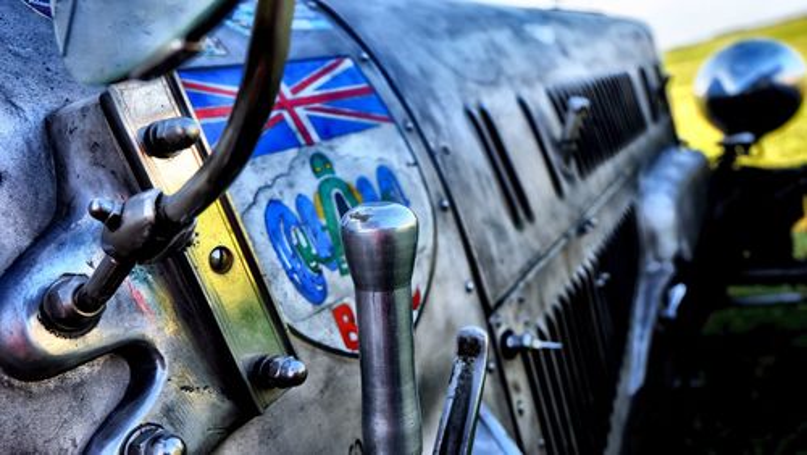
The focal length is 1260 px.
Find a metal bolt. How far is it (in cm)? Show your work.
Pixel: (170, 136)
Edge pixels: (144, 144), (200, 128)
Apparent size = sqrt((200 - 144)**2 + (144 - 128)**2) = 58 px
True size ~ 3.8 cm
Distance = focal length * true size / apparent size = 1260 * 3.8 / 58 = 82.6 cm
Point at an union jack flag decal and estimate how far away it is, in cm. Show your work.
Pixel: (294, 105)
Edge pixels: (188, 97), (383, 104)
Apparent size = sqrt((383 - 188)**2 + (104 - 97)**2) = 195 px
True size ~ 16.9 cm
Distance = focal length * true size / apparent size = 1260 * 16.9 / 195 = 109.2 cm
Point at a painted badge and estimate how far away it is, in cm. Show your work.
Pixel: (317, 186)
Edge pixels: (288, 63), (355, 350)
Apparent size = sqrt((355 - 288)**2 + (350 - 63)**2) = 295 px
True size ~ 23.9 cm
Distance = focal length * true size / apparent size = 1260 * 23.9 / 295 = 102.1 cm
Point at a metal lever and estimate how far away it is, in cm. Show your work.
Pixel: (525, 344)
Edge pixels: (502, 344), (562, 344)
Apparent size = 562 - 502 = 60 px
True size ~ 5.9 cm
Distance = focal length * true size / apparent size = 1260 * 5.9 / 60 = 123.9 cm
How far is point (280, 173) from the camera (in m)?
0.996
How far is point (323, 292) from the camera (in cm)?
98.1
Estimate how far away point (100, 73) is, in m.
0.660
